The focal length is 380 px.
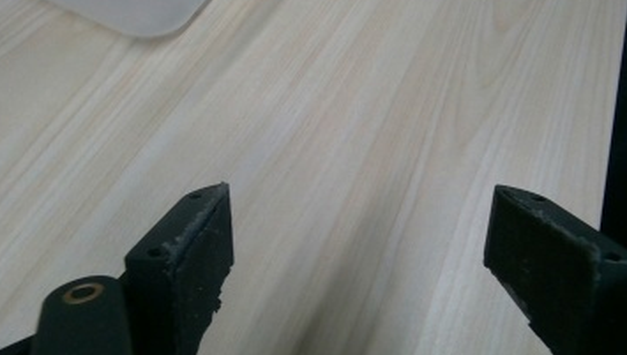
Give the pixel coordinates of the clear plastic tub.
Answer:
(129,0)

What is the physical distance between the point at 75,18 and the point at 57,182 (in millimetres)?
84

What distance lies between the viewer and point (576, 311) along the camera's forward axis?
0.213 ft

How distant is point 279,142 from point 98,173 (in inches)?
2.88

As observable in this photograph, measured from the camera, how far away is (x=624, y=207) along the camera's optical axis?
24.7cm

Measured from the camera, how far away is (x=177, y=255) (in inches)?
2.66

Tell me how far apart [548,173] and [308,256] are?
12.0 cm

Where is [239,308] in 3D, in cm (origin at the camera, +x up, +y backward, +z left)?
(-4.7, -13.8, 2.7)

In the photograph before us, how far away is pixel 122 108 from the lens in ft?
0.545

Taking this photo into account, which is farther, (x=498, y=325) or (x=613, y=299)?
(x=498, y=325)

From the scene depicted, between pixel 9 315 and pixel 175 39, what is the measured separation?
0.422ft

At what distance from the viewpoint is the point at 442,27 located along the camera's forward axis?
20.7 centimetres

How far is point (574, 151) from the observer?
18.3cm

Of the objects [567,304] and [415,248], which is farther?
[415,248]

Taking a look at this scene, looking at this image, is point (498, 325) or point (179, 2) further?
point (179, 2)

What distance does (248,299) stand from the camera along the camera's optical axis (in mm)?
140

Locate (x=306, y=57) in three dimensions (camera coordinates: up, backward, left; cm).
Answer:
(5.8, -18.8, 0.3)

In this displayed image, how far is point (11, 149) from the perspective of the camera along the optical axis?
0.154 metres
